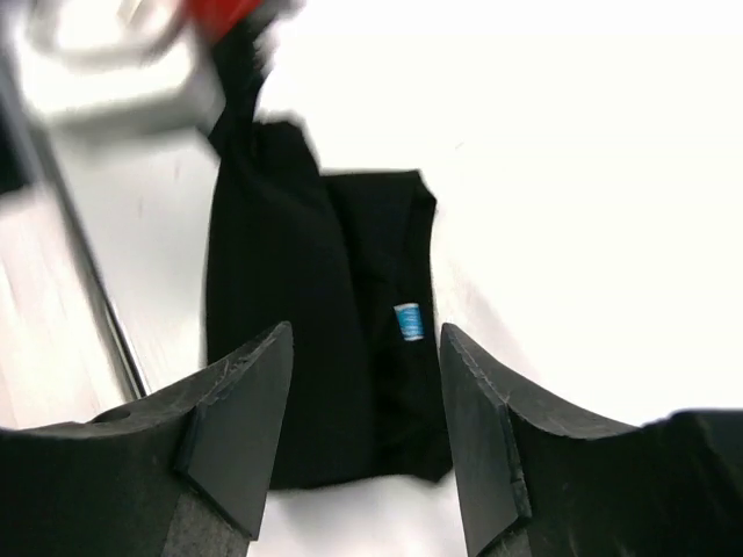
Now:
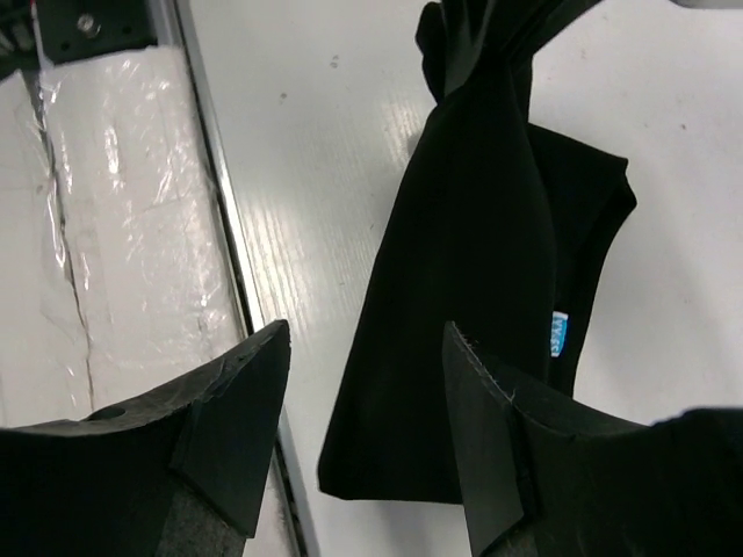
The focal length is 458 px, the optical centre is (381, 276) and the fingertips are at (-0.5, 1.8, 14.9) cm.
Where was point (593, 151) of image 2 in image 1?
[387, 175]
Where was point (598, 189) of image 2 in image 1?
[399, 201]
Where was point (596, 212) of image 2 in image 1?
[405, 216]
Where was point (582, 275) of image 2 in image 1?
[416, 268]
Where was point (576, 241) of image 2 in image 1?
[396, 242]
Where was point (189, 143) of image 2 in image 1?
[69, 262]
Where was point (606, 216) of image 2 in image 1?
[416, 217]
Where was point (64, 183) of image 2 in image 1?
out of view
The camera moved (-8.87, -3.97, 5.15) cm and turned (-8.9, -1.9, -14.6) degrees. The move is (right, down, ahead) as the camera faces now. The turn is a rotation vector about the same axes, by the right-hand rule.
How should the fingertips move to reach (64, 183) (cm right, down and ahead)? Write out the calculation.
In image 1: out of view, so can't triangulate
Estimated depth ≈ 28.1 cm
Right of the camera ≈ -19.7 cm
Down from the camera ≈ -5.8 cm
Offset = (right, down, depth) − fingertips = (-19.7, -5.8, 28.1) − (-0.5, 1.8, 14.9) = (-19.2, -7.6, 13.2) cm
Between the fingers? no
